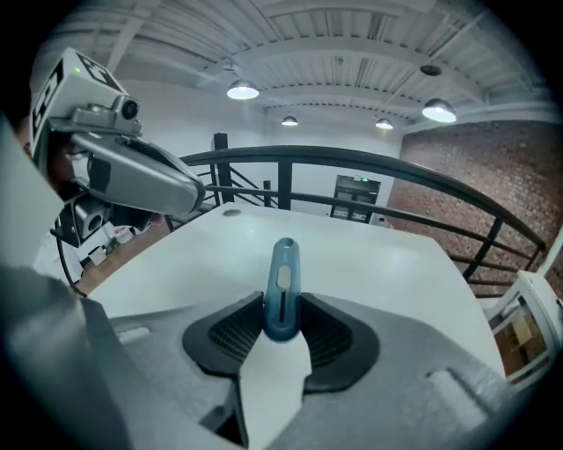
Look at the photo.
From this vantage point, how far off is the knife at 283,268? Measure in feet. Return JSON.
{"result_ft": 0.4}
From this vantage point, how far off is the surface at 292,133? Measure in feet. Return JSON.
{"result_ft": 15.0}
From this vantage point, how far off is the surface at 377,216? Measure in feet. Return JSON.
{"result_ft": 16.8}
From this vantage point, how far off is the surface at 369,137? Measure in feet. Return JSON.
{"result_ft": 12.5}
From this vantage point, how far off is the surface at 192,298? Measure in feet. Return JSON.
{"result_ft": 0.6}
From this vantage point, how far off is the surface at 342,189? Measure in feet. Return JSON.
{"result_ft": 17.8}
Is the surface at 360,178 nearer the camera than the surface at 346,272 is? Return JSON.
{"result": false}
